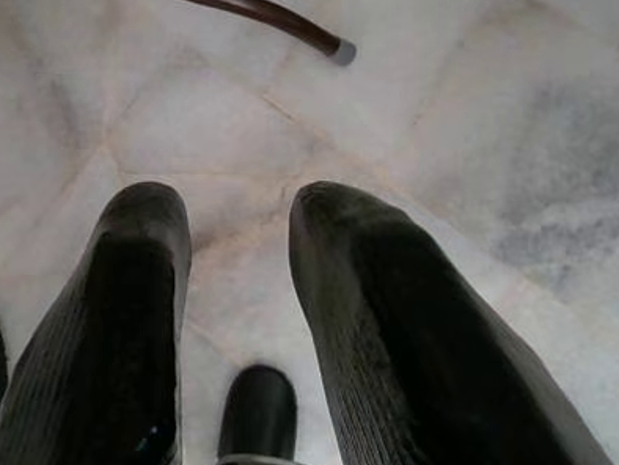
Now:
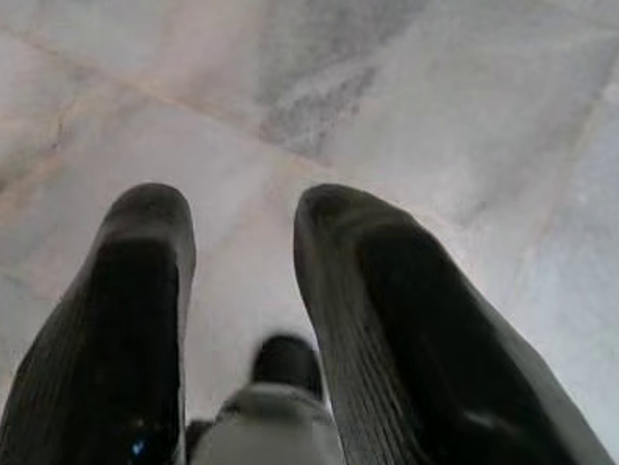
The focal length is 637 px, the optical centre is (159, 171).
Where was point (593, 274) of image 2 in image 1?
out of view
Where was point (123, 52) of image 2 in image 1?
[362, 132]
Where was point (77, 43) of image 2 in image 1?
[315, 111]
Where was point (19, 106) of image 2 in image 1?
[242, 162]
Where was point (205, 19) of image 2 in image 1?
[456, 118]
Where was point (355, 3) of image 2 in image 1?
out of view
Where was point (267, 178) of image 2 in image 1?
[496, 301]
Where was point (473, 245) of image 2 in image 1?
out of view
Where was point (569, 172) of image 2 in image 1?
out of view
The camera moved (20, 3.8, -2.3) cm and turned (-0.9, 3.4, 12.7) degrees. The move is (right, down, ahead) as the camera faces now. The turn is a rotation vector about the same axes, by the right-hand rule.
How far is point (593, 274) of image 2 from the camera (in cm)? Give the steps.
In image 1: out of view, so can't triangulate
Depth by eye ≈ 60.7 cm
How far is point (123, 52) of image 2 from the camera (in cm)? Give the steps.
In image 1: (362, 132)
Lens distortion: small
Without the rotation = (362, 132) rotated by (0.9, -3.4, -12.7) degrees = (307, 84)
Shift in x = 307 - 123 = 184 px
Pixels from centre = 307 - 159 = 148 px
Depth = (focal length × move right - pixels from centre × move ahead) / shift = (637 × 20 - 148 × (-2.3)) / 184 = (12740 - (-340.4)) / 184 = 13080.4 / 184 = 71.1 cm
